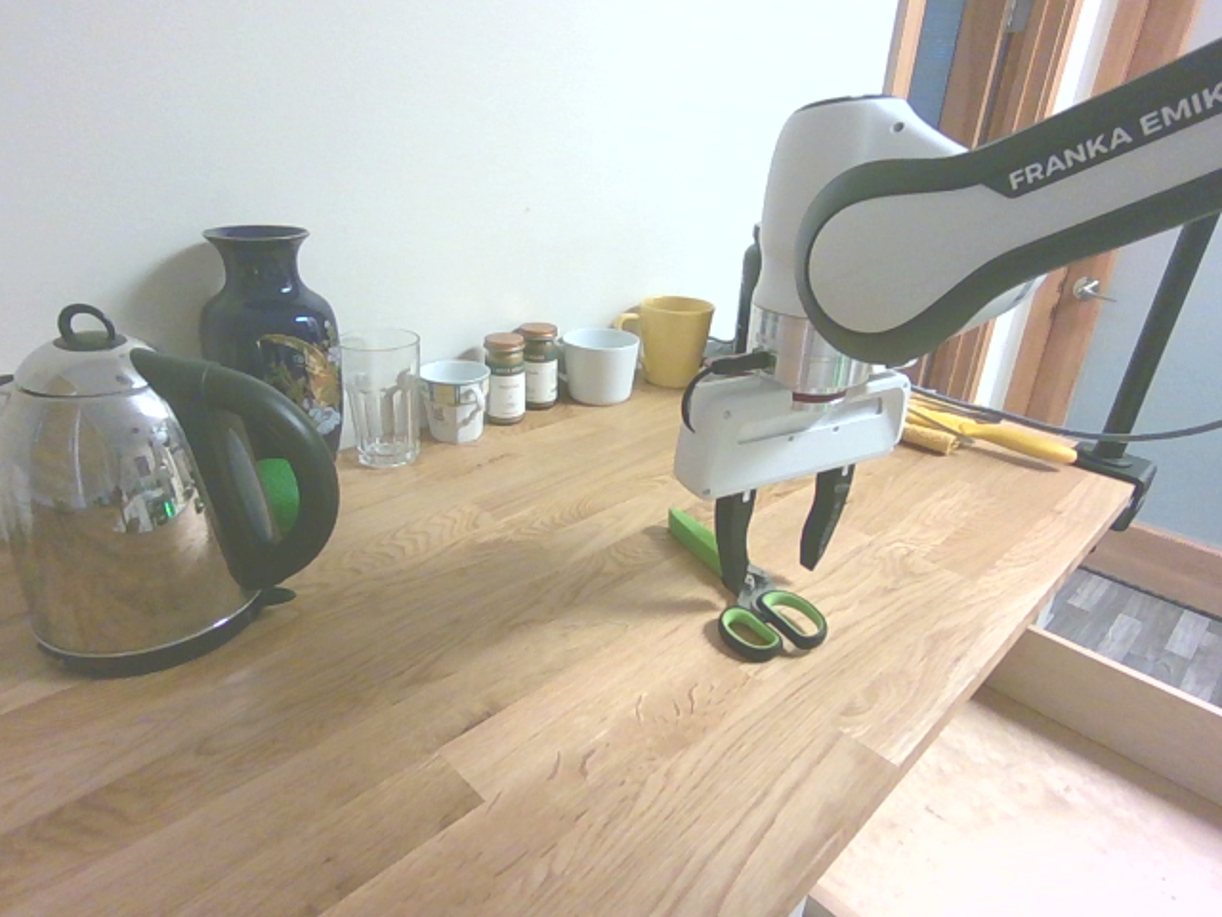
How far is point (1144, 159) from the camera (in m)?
0.294
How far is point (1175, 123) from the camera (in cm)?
28.6
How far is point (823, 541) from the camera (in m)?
0.609
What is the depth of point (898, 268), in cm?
34.8
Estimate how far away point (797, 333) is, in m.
0.488
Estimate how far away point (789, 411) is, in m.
0.526
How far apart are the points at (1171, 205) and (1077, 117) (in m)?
0.051
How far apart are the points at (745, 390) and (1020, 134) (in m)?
0.218
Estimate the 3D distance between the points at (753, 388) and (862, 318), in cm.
13.7
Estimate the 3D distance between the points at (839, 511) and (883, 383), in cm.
11.5
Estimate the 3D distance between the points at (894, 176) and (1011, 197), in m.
0.052
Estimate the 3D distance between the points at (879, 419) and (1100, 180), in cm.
28.3
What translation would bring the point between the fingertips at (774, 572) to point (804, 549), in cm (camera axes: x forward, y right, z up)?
2.1, 3.0, 1.6
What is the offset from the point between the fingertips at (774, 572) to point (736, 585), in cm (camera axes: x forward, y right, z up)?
-3.4, -3.7, -0.5
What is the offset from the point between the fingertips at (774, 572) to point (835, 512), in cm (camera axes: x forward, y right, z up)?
-0.8, 4.8, 4.9
